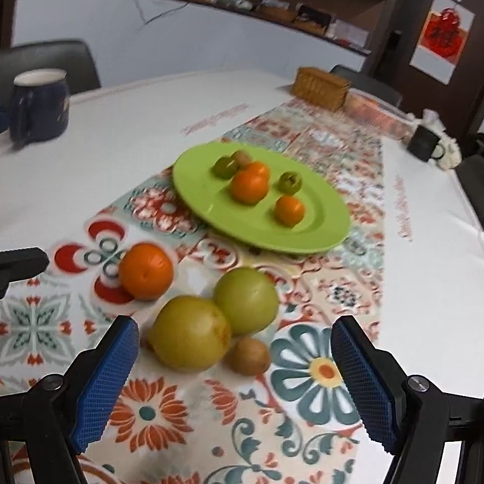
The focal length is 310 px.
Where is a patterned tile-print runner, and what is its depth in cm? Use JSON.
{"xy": [217, 455], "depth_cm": 15.3}
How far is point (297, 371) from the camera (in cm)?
21.3
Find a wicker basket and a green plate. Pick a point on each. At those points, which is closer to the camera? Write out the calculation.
Wicker basket: pixel (322, 88), depth ≈ 86.6 cm
Green plate: pixel (325, 225), depth ≈ 34.8 cm
Comparison: 34.8 < 86.6
Closer to the camera: green plate
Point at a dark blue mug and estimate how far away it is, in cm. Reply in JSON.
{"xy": [39, 107], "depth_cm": 32.0}
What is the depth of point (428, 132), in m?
0.78
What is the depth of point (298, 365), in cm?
21.7
